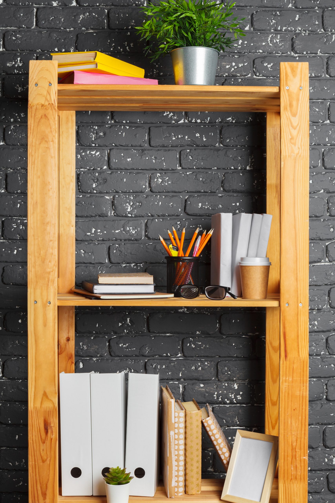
Operator: Do you think pixel column 112, row 322 or the galvanized metal pot near column 194, row 66 is closer to the camera?
[A] pixel column 112, row 322 [B] the galvanized metal pot near column 194, row 66
Robot: B
Operator: Estimate the camera's range to the white magazine file near column 142, row 433.
[A] 151 cm [B] 318 cm
Robot: A
Operator: depth of the yellow hardcover book near column 193, row 448
[A] 151 cm [B] 107 cm [C] 214 cm
Robot: A
Operator: Let me know the depth of the polka dot notebook near column 172, row 444.
[A] 151 cm [B] 74 cm
Robot: A
